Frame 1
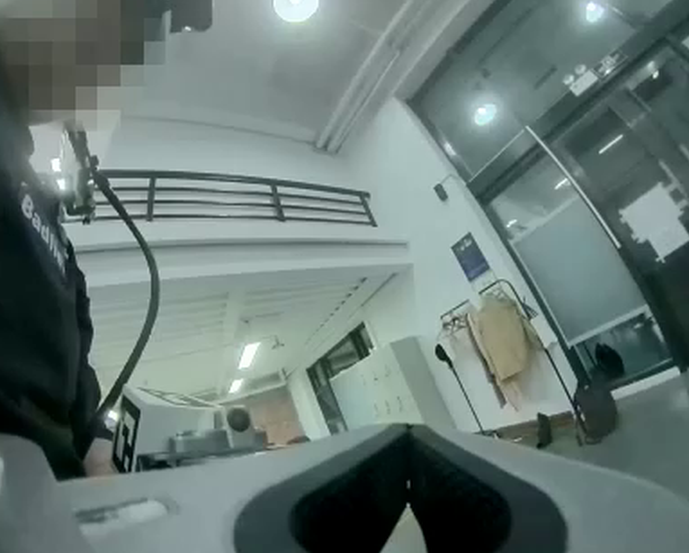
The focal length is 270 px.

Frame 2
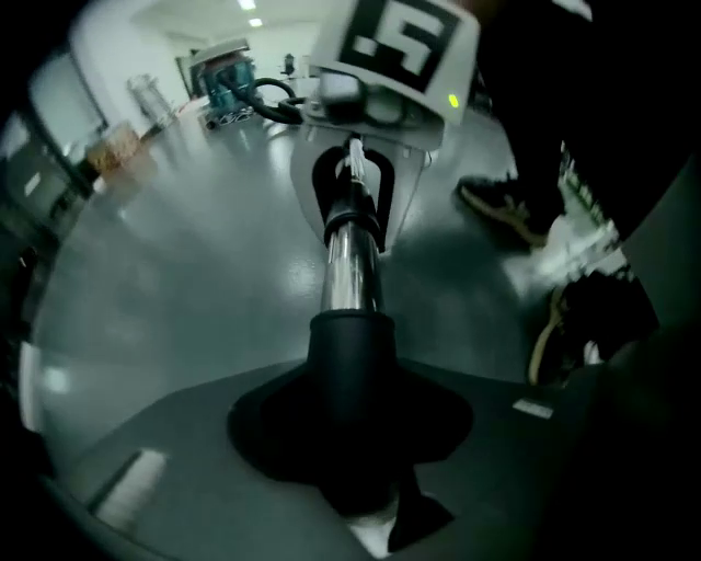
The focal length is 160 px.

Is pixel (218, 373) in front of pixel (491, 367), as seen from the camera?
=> Yes
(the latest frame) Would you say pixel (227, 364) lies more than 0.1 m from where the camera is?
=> Yes
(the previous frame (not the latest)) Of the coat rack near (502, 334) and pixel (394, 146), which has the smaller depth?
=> Closer: the coat rack near (502, 334)
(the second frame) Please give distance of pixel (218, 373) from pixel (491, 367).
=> Looks like 0.43 m.
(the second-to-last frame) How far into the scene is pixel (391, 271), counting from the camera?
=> Around 3.16 m.
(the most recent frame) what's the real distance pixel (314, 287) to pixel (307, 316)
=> approx 0.04 m
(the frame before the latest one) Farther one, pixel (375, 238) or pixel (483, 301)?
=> Pixel (375, 238) is the more distant one.
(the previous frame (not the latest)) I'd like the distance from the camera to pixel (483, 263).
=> Approximately 2.39 m.
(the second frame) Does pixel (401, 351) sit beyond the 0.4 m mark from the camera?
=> No
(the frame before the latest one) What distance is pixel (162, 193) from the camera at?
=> Close to 2.44 m.
